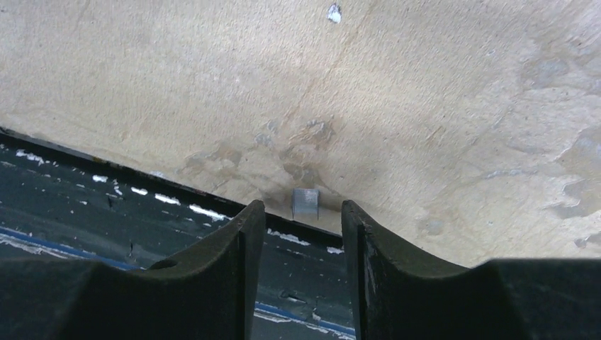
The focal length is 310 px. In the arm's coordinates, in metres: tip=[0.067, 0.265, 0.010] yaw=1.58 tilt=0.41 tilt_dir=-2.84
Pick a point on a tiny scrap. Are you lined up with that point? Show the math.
Tiny scrap: pixel (305, 196)
Where the gripper would land: (304, 200)
Gap right in the picture ≈ 0.001 m
Gap up in the picture ≈ 0.003 m
Picture right, in the arm's axes = (cos(yaw), sin(yaw)) = (cos(1.58), sin(1.58)) = (-0.009, 1.000)
Picture up, in the arm's axes = (-sin(yaw), cos(yaw)) = (-1.000, -0.009)
Move = gap right × picture right + gap up × picture up = 0.001 × (-0.009, 1.000) + 0.003 × (-1.000, -0.009) = (-0.003, 0.001) m
Target = tip + move = (0.067, 0.265) + (-0.003, 0.001) = (0.064, 0.266) m
Length of the move = √((-0.003)² + 0.001²) = 0.003 m
Lined up (within 0.02 m)? 0.003 < 0.02, so yes
